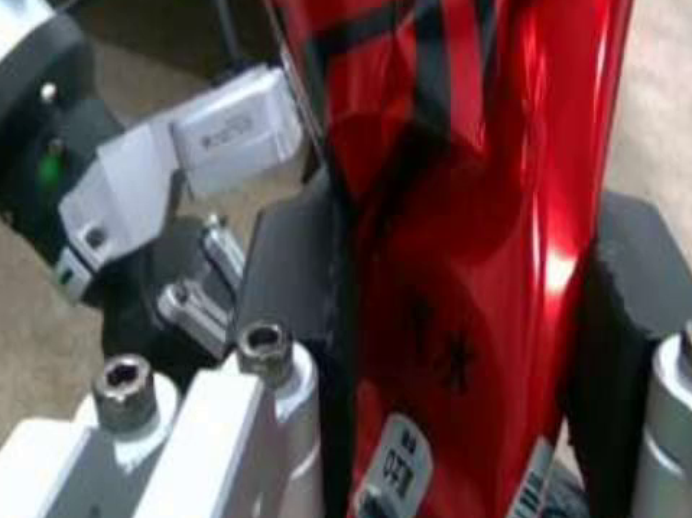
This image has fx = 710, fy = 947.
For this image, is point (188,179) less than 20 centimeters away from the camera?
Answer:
no
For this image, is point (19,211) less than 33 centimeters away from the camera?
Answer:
yes
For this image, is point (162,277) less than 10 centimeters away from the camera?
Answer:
no
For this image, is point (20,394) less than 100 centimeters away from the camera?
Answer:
yes
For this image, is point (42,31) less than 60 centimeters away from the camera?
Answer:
yes
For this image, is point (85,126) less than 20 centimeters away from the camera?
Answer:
no
